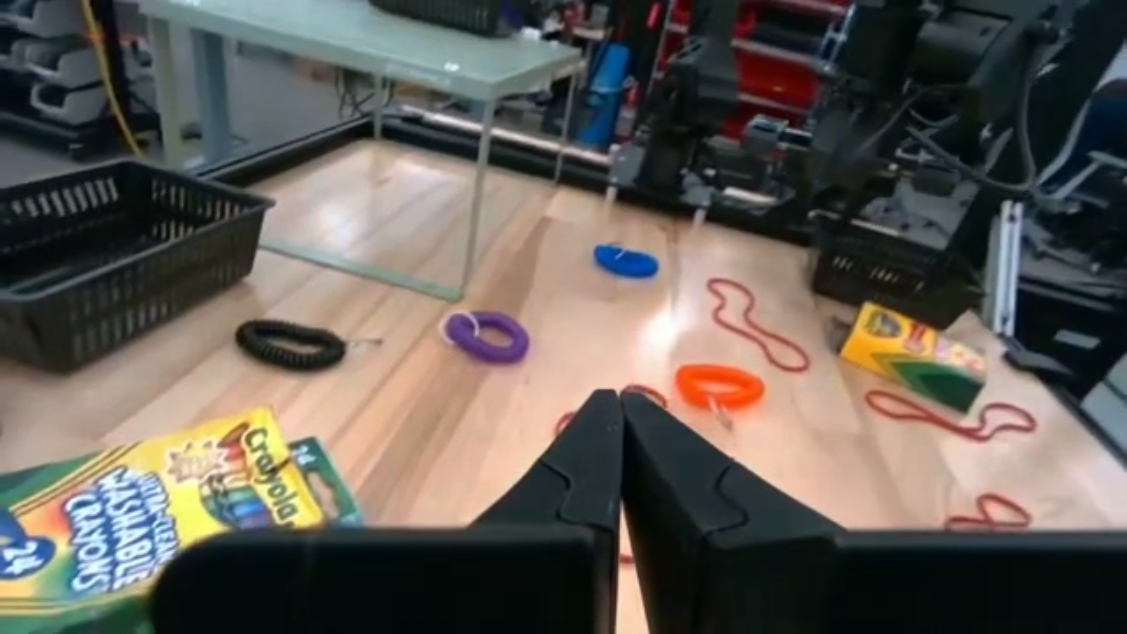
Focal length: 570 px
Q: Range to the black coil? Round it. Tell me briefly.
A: 13 inches.
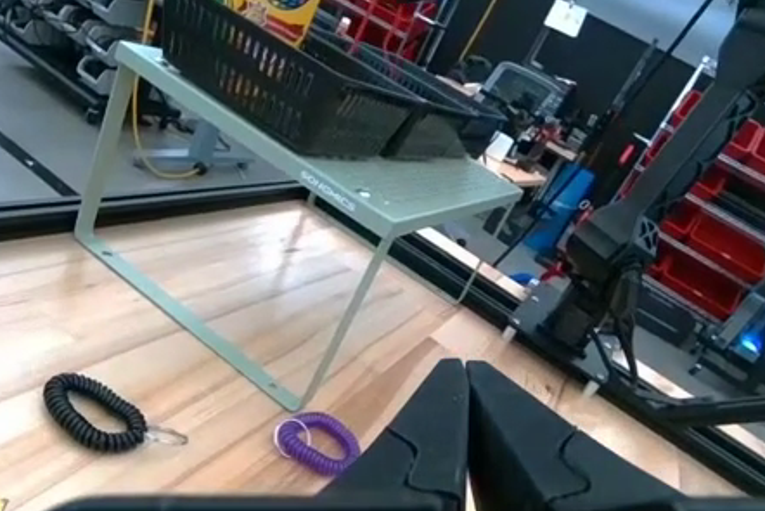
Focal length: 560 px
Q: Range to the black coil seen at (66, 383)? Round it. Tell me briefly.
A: 12 inches.
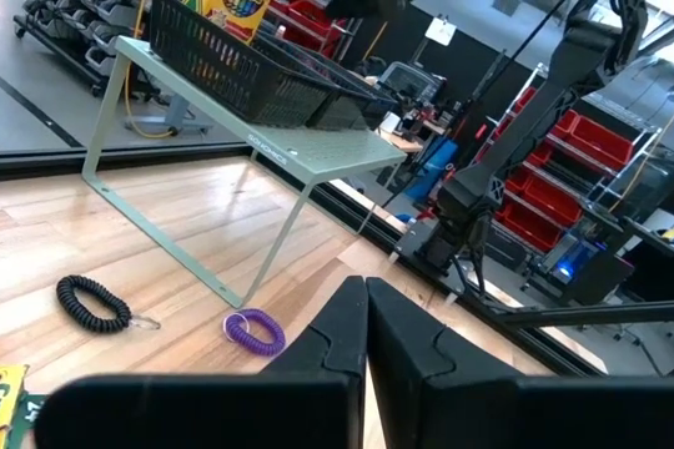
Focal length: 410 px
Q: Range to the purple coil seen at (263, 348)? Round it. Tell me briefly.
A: 14 inches.
